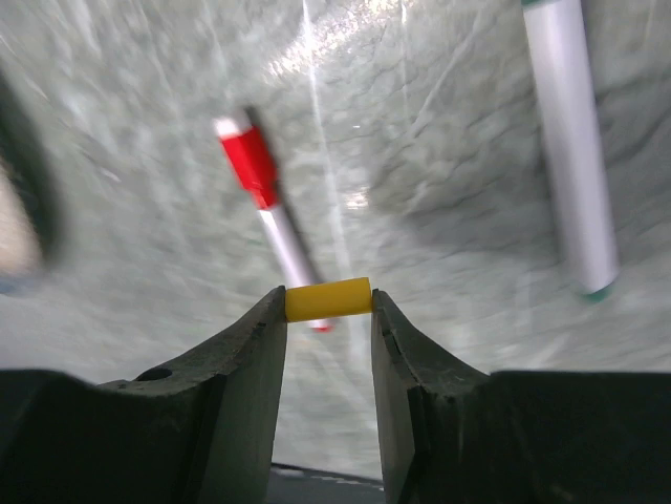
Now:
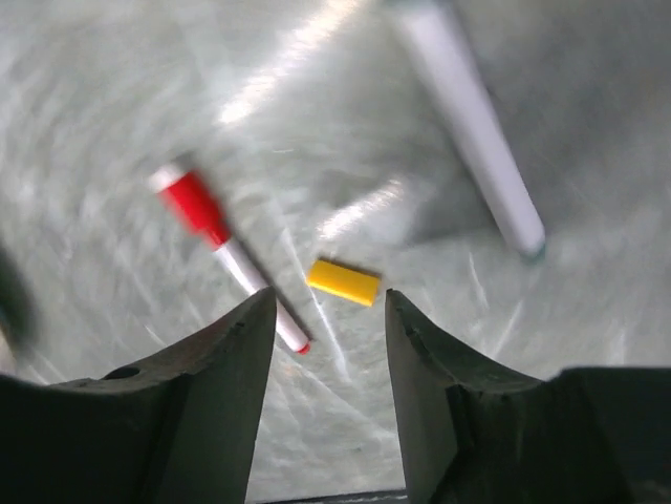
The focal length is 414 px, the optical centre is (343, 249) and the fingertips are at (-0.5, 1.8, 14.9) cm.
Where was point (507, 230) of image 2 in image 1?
[577, 264]
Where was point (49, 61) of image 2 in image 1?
out of view
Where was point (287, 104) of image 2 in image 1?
[375, 79]
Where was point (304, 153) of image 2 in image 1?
[376, 134]
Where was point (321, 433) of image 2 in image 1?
[320, 410]
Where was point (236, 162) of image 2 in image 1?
[302, 126]
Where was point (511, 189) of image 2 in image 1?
[594, 224]
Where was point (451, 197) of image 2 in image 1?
[523, 216]
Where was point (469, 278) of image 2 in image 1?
[515, 300]
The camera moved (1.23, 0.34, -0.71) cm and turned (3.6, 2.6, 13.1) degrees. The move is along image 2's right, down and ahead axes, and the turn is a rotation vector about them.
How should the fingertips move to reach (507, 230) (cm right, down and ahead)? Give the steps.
Same point in image 1: (577, 264)
Lens distortion: small
Without the rotation = (577, 264) rotated by (-3.6, -2.6, -13.1) degrees = (553, 239)
Shift in x = 553 - 507 = 46 px
Pixels from centre = 553 - 343 = 210 px
Depth = (focal length * move right - pixels from centre * move ahead) / shift = (414 * 1.23 - 210 * (-0.71)) / 46 = (509.22 - (-149.1)) / 46 = 658.32 / 46 = 14.3 cm
Right of the camera = (x - centre x) * depth / focal length = (507 - 343) * 14.3 / 414 = 5.7 cm
Down from the camera = (y - centre y) * depth / focal length = (230 - 249) * 14.3 / 414 = -0.7 cm
Offset = (right, down, depth) - fingertips = (5.7, -0.7, 14.3) - (-0.5, 1.8, 14.9) = (6.2, -2.5, -0.6) cm
Is that point where the fingertips would close? no
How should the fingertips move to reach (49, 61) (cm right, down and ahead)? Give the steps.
Same point in image 1: out of view, so can't triangulate
Estimated depth ≈ 16.4 cm
Right of the camera ≈ -11.8 cm
Down from the camera ≈ -7.6 cm
Offset = (right, down, depth) - fingertips = (-11.8, -7.6, 16.4) - (-0.5, 1.8, 14.9) = (-11.3, -9.4, 1.5) cm
Is that point where the fingertips would close? no
